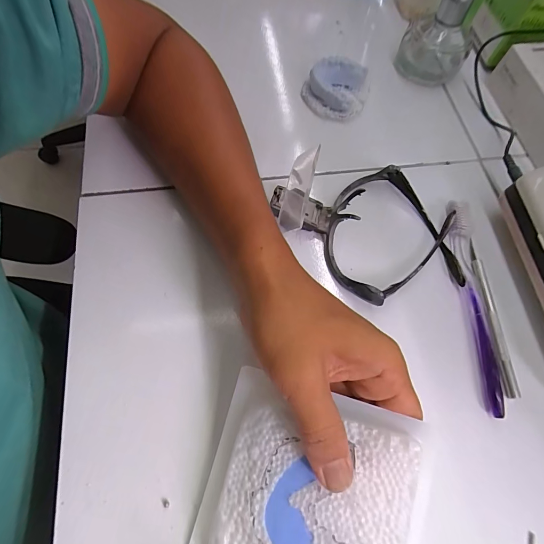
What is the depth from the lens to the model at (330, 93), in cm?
37.0
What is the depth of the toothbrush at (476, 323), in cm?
28.3
